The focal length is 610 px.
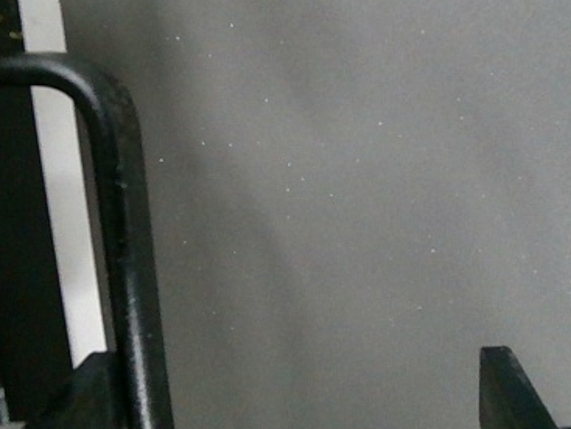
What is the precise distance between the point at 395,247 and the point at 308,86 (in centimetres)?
8.8

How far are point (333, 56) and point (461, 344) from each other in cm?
15.4

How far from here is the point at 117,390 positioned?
153 millimetres

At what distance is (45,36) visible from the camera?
166mm

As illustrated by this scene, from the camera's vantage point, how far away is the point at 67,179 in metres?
0.18

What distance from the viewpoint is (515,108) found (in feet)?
0.85

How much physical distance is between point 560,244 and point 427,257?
0.06 m

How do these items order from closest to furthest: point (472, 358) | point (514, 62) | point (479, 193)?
1. point (514, 62)
2. point (479, 193)
3. point (472, 358)

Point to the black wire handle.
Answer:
(129, 294)

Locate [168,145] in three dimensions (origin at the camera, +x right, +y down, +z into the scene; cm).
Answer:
(-5.6, -3.4, 29.8)

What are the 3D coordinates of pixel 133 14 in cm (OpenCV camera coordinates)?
(-7.1, -9.4, 28.3)

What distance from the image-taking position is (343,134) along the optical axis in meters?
0.28

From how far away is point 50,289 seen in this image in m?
0.17

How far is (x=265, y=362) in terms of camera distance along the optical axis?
324 millimetres

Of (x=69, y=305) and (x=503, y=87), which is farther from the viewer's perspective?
(x=503, y=87)

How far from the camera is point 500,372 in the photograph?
0.439 feet

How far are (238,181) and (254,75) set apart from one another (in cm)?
5.2

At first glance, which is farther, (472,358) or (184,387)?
(184,387)
